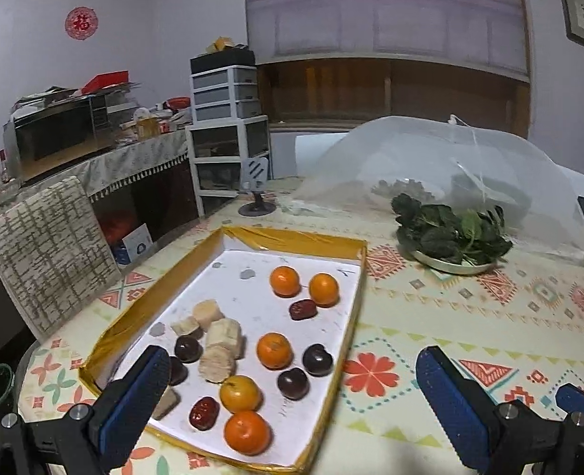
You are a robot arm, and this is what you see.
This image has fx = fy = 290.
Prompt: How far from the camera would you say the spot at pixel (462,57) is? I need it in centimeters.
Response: 106.0

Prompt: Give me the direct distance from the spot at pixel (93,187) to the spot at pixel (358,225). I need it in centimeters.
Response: 116.9

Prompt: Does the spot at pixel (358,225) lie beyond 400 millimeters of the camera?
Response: Yes

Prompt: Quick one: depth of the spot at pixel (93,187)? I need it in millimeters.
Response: 1079

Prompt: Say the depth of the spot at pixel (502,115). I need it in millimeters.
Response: 1182

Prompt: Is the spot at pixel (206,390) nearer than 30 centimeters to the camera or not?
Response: Yes

